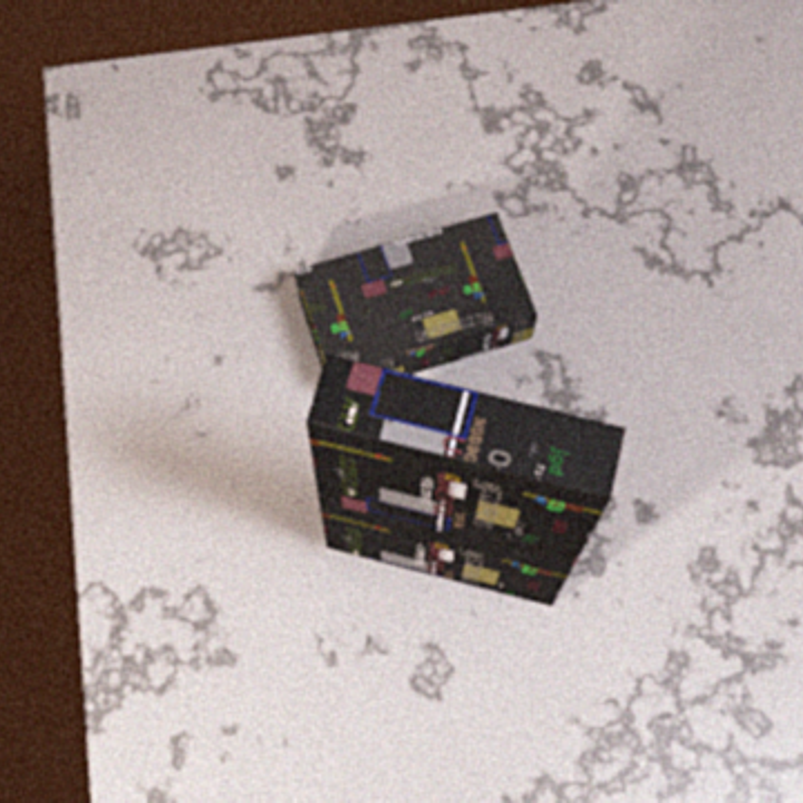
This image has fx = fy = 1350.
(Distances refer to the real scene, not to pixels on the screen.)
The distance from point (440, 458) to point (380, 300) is 23.5 cm.
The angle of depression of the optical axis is 69°.
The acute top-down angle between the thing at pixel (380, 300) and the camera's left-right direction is 18°.
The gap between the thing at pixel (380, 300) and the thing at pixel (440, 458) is 6.1 cm.
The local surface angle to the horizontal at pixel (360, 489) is 90°.
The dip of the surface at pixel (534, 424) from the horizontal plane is 0°.
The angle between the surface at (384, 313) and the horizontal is 0°.
